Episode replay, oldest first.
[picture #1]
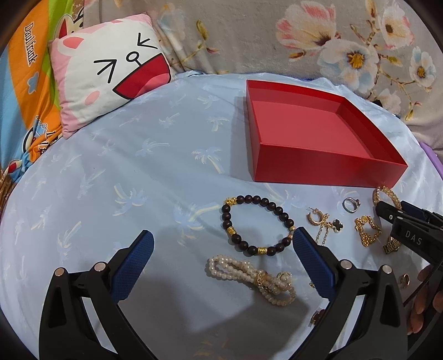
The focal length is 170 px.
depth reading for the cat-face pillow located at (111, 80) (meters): 0.295
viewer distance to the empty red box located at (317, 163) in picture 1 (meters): 0.155
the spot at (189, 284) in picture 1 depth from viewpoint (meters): 0.110
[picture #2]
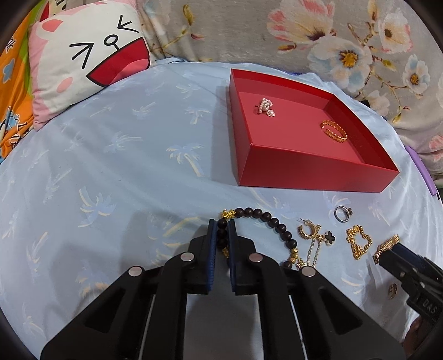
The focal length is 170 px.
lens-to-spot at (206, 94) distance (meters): 0.276
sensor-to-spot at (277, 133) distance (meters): 0.225
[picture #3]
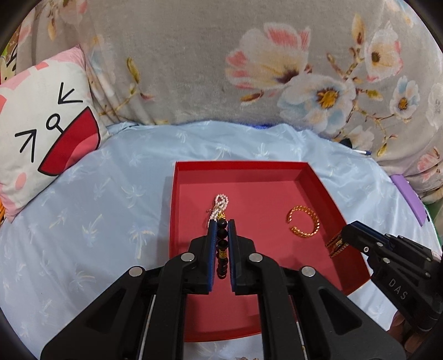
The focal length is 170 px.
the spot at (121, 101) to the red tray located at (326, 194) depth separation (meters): 0.119
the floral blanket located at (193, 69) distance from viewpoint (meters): 0.314
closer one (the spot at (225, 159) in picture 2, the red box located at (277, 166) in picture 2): red box located at (277, 166) in picture 2
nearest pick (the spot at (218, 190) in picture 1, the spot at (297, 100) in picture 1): spot at (218, 190) in picture 1
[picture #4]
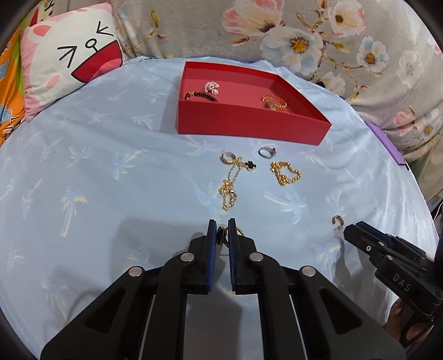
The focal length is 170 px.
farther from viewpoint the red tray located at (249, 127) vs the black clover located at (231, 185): red tray
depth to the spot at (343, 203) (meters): 0.188
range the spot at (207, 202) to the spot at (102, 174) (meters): 0.119
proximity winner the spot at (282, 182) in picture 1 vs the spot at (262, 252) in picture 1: spot at (262, 252) in picture 1
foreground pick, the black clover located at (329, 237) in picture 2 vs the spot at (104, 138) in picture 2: black clover located at (329, 237) in picture 2
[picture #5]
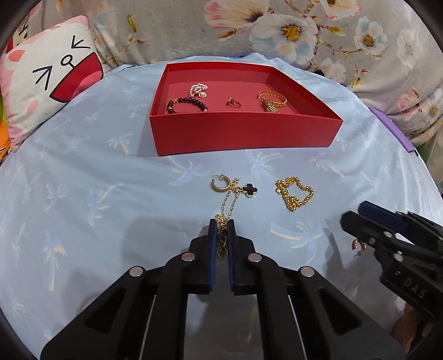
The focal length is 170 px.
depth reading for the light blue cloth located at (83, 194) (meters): 0.132
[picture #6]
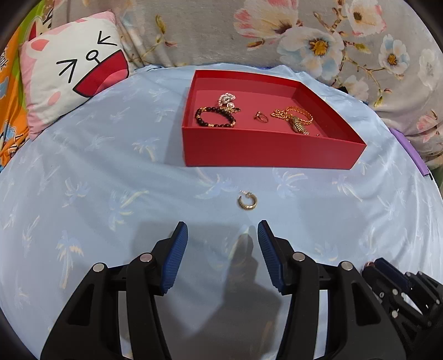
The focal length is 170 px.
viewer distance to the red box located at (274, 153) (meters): 0.174
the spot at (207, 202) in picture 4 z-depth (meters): 0.157
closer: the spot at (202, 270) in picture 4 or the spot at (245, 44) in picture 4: spot at (202, 270) in picture 4
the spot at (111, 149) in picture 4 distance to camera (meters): 0.176
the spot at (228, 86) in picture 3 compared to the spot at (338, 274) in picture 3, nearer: spot at (338, 274) in picture 3
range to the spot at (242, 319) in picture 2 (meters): 0.086
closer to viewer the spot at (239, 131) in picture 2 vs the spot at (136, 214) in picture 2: spot at (136, 214) in picture 2
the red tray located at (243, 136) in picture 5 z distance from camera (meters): 0.176
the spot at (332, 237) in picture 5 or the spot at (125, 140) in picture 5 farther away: spot at (125, 140) in picture 5
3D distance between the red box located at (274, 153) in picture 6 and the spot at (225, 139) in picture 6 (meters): 0.056
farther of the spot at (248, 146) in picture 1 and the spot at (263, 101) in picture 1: spot at (263, 101) in picture 1
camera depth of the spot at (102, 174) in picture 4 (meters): 0.152
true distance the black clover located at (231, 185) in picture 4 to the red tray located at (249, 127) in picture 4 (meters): 0.095
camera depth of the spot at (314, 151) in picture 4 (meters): 0.252
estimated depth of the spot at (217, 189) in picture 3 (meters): 0.287
